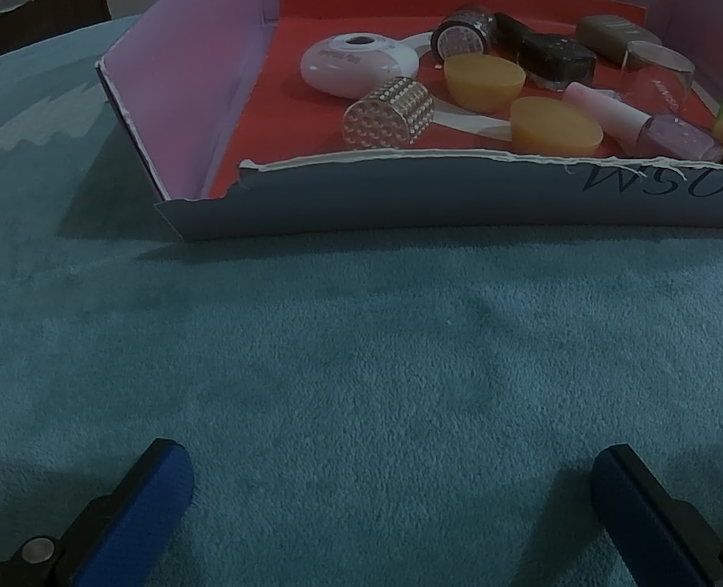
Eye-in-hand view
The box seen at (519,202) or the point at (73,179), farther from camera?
The point at (73,179)
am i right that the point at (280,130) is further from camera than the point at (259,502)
Yes
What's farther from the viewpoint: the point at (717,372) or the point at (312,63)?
The point at (312,63)
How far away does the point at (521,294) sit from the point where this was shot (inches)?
5.5 inches
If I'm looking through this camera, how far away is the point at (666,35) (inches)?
11.1 inches
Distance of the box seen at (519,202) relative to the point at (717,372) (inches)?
3.2 inches
